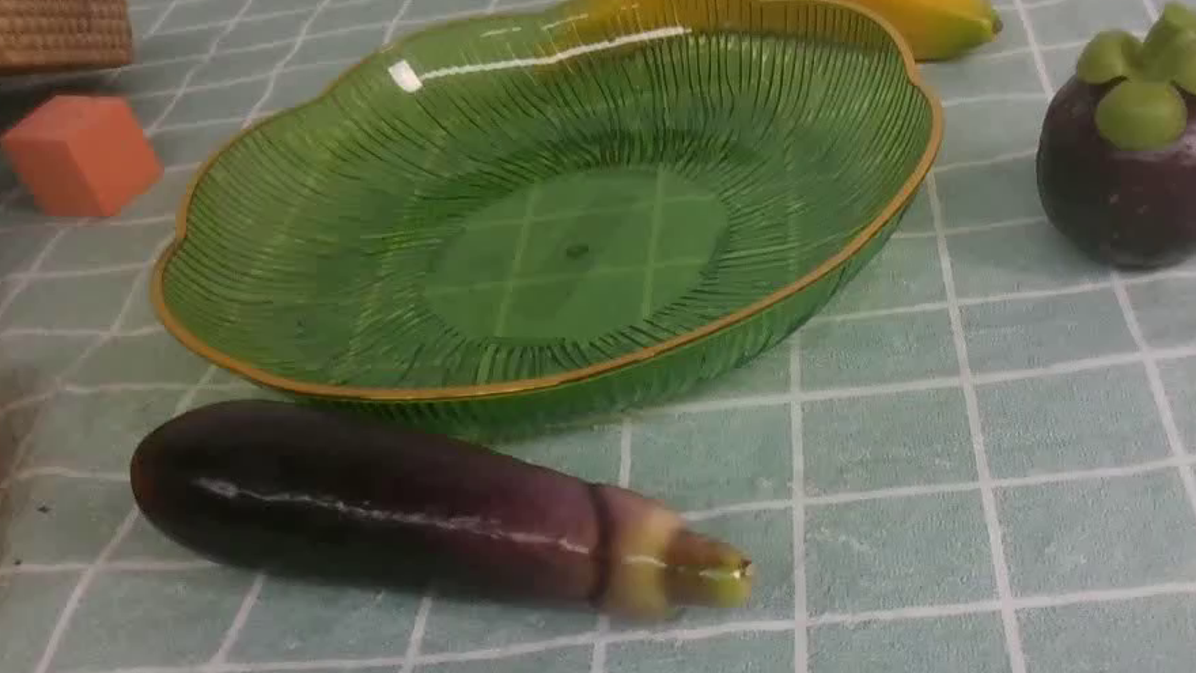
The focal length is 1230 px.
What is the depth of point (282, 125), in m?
0.454
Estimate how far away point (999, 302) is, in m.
0.367
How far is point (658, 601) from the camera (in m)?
0.278
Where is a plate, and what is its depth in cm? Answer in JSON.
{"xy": [582, 192], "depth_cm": 45.6}
